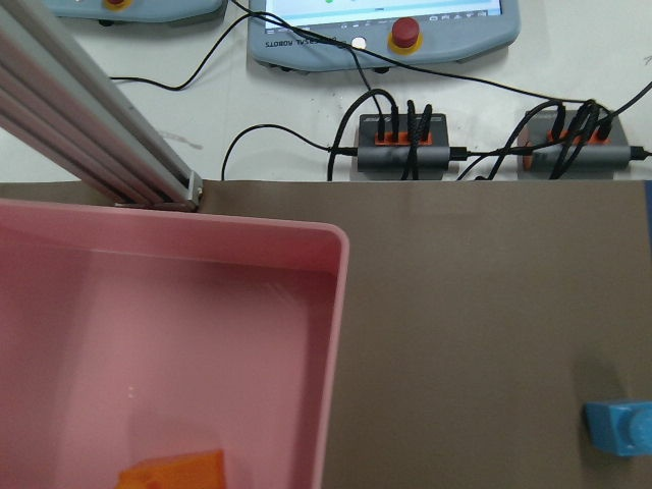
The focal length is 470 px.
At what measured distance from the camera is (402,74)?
0.541 meters

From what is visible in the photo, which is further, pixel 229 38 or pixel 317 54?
pixel 229 38

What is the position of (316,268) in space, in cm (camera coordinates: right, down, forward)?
(-0.9, 2.0, 37.4)

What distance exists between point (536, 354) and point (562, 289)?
0.055 metres

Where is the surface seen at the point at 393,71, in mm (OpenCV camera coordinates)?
(77, -197, 543)

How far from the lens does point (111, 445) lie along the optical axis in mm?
362

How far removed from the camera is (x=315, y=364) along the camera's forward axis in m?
0.365

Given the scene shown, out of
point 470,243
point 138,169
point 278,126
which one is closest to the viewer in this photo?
point 138,169

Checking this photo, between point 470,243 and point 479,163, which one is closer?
point 470,243

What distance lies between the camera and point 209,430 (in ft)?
1.178

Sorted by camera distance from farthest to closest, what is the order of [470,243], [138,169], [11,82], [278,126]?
[278,126], [470,243], [138,169], [11,82]

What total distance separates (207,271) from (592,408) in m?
0.307

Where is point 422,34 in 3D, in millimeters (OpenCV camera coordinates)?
(104, -228, 514)

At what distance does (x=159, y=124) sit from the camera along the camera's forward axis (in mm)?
556

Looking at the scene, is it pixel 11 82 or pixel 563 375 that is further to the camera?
pixel 563 375

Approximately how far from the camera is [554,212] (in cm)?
38.1

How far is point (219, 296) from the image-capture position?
0.384m

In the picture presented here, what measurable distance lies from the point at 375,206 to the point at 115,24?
44.3 cm

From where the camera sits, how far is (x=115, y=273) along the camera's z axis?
0.396 m

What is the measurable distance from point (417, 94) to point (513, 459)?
382mm

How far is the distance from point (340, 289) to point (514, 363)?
6.59 inches

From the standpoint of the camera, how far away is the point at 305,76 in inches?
21.79

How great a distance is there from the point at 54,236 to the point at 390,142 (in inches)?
12.66
